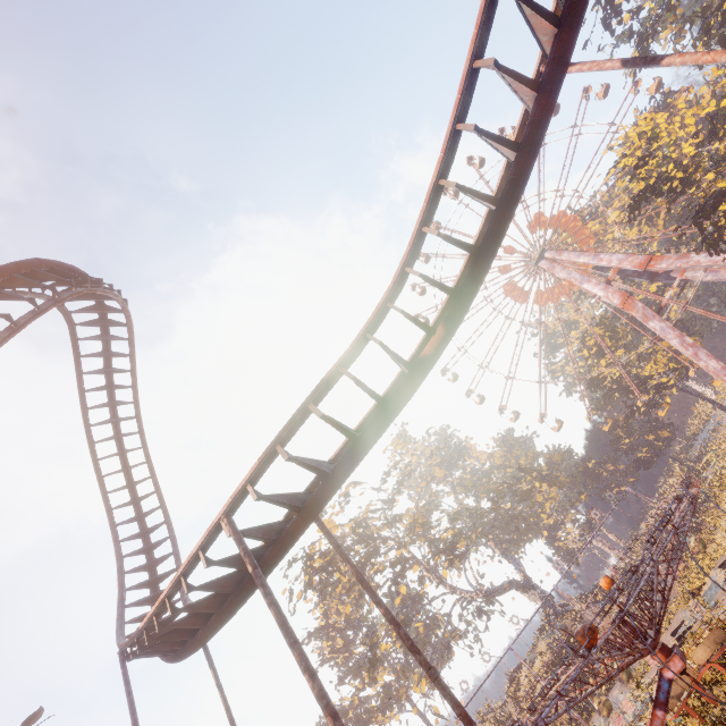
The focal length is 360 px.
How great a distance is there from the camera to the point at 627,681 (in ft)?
78.9

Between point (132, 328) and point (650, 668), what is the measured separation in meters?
34.5

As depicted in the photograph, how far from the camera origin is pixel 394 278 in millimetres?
6910

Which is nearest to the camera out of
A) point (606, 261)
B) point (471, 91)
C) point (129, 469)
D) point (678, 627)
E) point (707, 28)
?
point (471, 91)

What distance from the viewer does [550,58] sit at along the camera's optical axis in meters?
5.88

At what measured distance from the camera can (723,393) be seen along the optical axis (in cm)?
6200

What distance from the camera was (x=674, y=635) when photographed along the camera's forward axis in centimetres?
2153

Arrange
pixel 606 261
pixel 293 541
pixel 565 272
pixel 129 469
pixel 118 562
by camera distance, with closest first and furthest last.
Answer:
pixel 293 541 < pixel 118 562 < pixel 129 469 < pixel 606 261 < pixel 565 272

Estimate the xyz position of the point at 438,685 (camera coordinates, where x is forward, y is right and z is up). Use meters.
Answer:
(5.88, 1.22, -5.22)

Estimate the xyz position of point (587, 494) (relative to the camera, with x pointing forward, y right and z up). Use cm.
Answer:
(7188, 4436, -2594)

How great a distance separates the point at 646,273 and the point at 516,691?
46.8 meters

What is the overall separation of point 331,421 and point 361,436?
0.76 metres

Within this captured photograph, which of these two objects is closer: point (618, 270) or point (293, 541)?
point (293, 541)

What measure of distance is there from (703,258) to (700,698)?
37419 mm

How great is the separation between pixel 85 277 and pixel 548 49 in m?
13.9

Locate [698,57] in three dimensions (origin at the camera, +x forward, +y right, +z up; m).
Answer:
(5.43, 5.01, 4.57)

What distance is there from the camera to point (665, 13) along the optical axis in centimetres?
3272

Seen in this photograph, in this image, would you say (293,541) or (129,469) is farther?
(129,469)

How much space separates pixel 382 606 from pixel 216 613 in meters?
4.39

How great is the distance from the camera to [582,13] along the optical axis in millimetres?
5668

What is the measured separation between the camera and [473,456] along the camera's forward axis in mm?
78000

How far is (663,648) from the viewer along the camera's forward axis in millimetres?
10547

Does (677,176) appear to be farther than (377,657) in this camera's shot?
No
